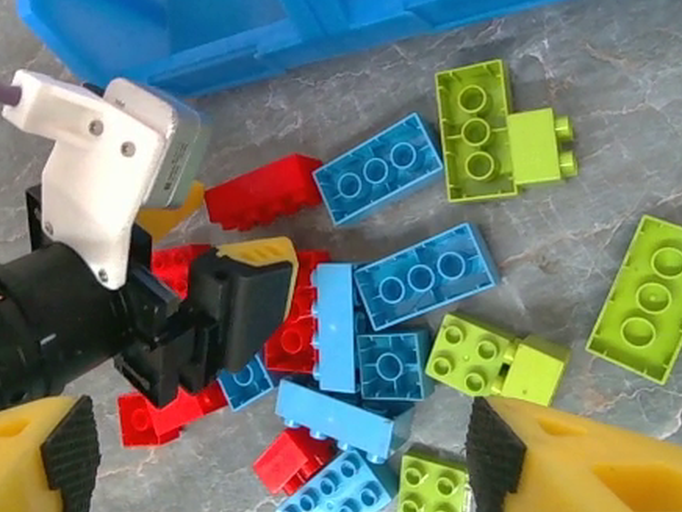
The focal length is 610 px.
### Viewed upside down, would the light blue lego at x=399, y=160 look lower in the photo than the green brick at x=664, y=281?
A: yes B: no
A

### Trading the positions of the light blue brick at x=351, y=489 and the green brick at x=664, y=281, which of them, the green brick at x=664, y=281 or the light blue brick at x=351, y=489, moves to the left?
A: the light blue brick B: the green brick
B

### If the image were flipped so that up becomes down, which side of the light blue lego at x=399, y=160 would the green brick at x=664, y=281 be on, left or right?
A: right B: left
A

### If the robot's rightward approach in the camera view was meant to end in line with the light blue lego at x=399, y=160, which error did it make, overshot or stopped short?
A: stopped short B: overshot
A

